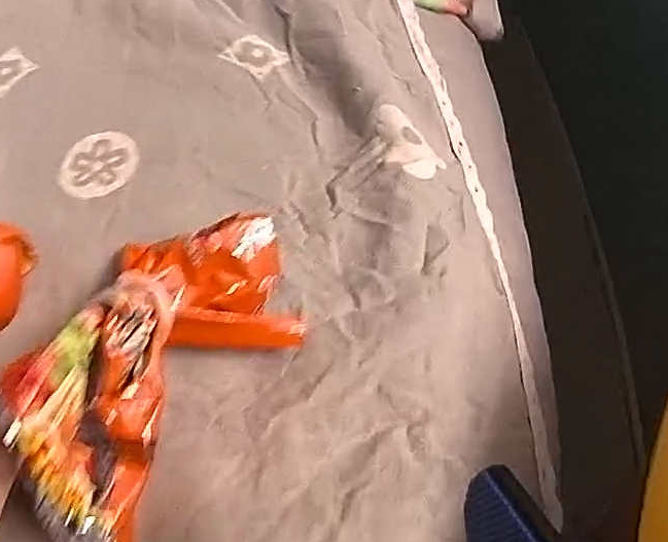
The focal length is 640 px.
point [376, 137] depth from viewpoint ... 12.1 inches.
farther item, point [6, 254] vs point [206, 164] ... Point [206, 164].
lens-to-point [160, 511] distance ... 7.9 inches.
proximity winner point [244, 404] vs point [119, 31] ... Point [244, 404].
